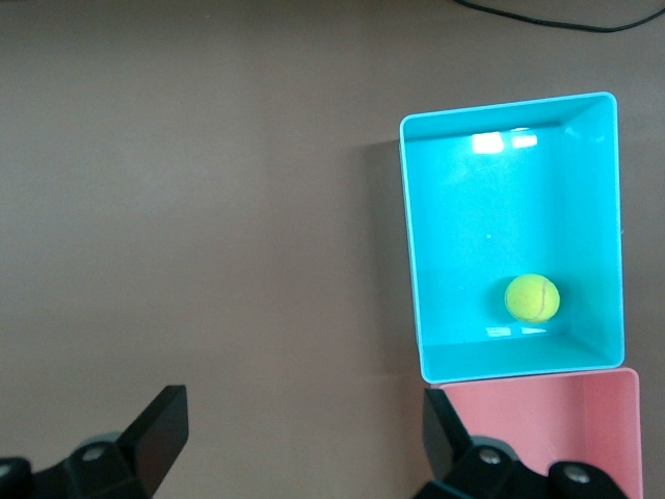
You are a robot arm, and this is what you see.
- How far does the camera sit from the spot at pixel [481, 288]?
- About 58.2 centimeters from the camera.
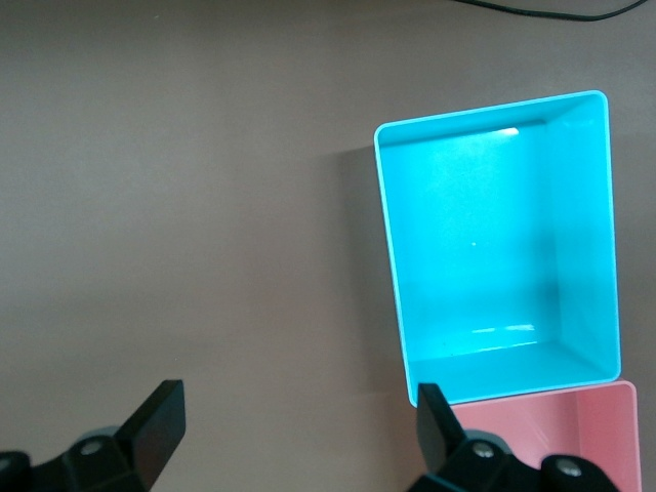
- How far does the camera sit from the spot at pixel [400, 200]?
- About 52.6 centimeters from the camera.
